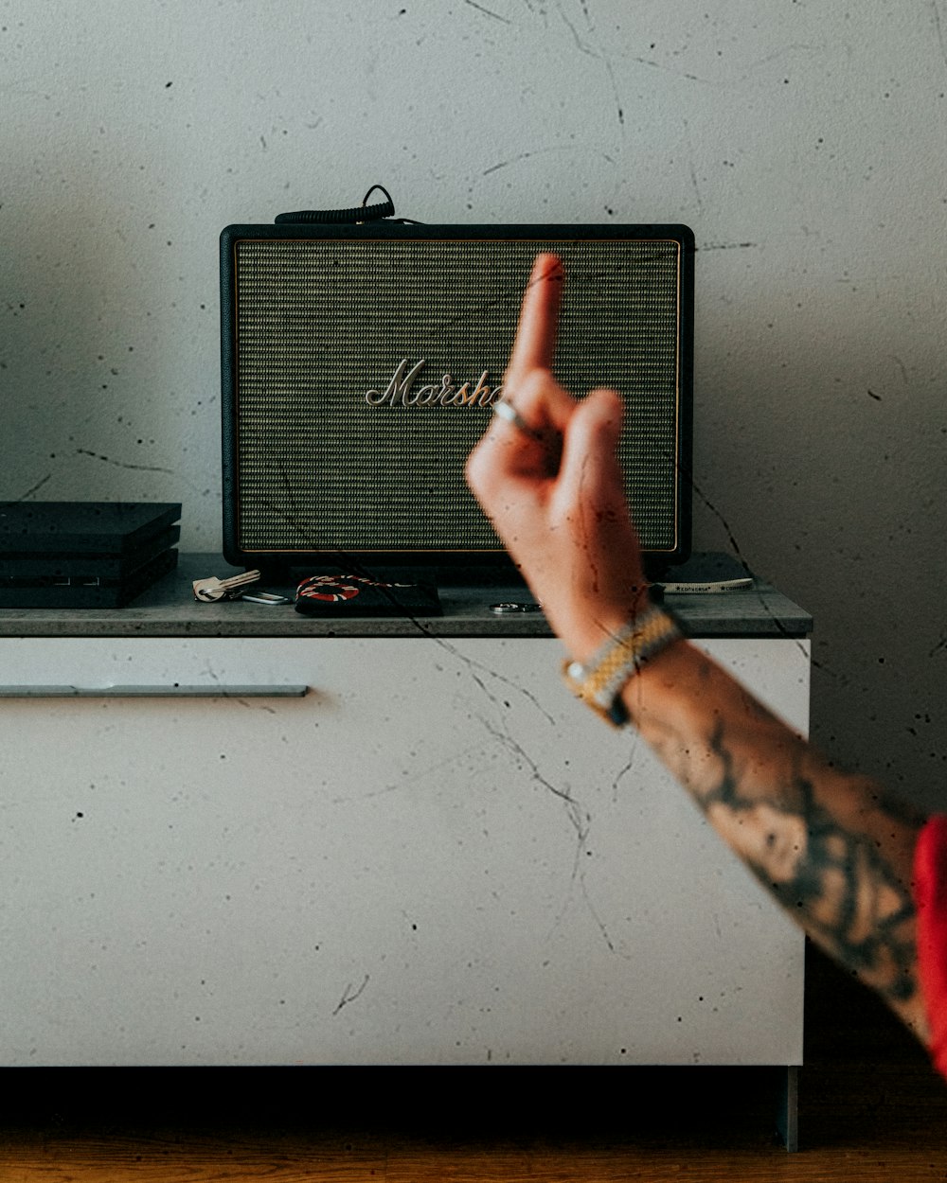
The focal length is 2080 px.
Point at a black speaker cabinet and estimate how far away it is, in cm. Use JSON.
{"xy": [430, 379], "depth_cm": 176.8}
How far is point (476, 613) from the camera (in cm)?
167.7
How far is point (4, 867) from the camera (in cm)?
168.5
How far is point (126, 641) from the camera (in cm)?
166.0
